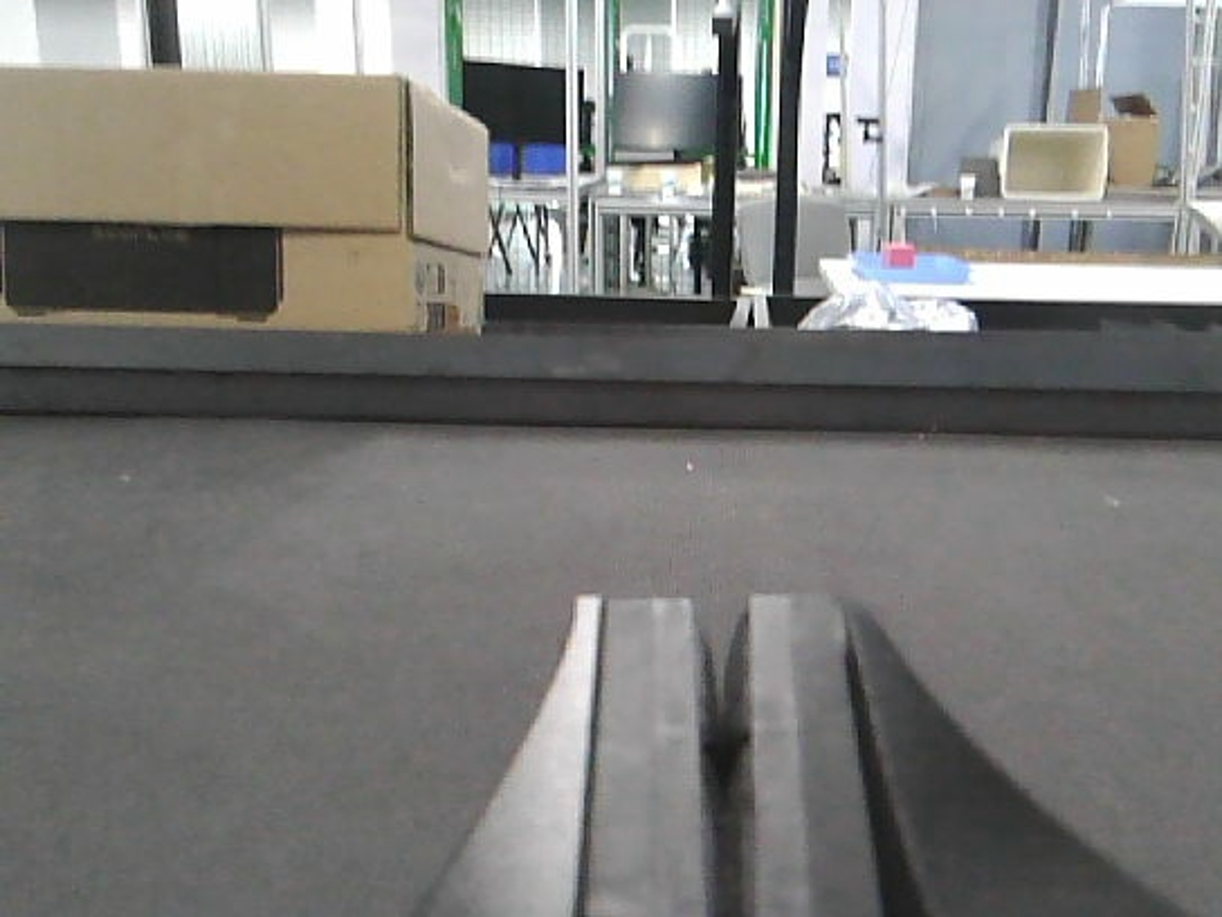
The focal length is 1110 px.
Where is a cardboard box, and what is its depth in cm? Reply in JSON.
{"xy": [167, 194], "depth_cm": 93.5}
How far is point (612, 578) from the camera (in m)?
0.62
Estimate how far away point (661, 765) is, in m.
0.09
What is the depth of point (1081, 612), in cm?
58.5
